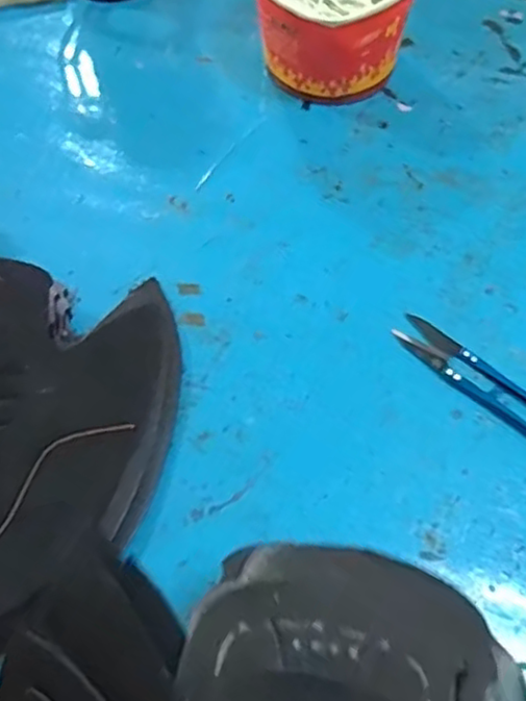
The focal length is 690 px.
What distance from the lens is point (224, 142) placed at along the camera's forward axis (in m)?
0.471

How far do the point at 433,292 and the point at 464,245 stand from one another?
0.043 m

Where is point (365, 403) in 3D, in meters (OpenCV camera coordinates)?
(0.056, 0.029, 0.379)

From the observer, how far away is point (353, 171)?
1.491ft

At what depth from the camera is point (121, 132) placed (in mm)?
479

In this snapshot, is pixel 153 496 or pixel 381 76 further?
pixel 381 76

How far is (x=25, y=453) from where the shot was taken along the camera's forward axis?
350mm

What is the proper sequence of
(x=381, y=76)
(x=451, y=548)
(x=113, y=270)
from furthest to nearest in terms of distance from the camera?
(x=381, y=76)
(x=113, y=270)
(x=451, y=548)

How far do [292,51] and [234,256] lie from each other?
14.7 centimetres

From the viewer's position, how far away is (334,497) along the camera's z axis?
0.358m

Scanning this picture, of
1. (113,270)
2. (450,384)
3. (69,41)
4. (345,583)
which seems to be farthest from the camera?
(69,41)

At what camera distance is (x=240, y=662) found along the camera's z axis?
0.235 metres

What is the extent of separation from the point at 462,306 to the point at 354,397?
0.089m

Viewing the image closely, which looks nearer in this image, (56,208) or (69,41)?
(56,208)

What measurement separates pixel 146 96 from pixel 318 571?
1.214 feet

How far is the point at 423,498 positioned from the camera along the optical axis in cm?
35.6

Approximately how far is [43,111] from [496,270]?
32.9cm

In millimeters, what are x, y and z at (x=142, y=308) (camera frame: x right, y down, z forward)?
(-68, -24, 391)

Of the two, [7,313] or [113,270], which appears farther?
[113,270]

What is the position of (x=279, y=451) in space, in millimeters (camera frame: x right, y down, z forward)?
(9, 53, 370)

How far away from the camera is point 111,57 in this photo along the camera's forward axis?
508 millimetres

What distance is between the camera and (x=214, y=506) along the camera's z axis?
0.357 m
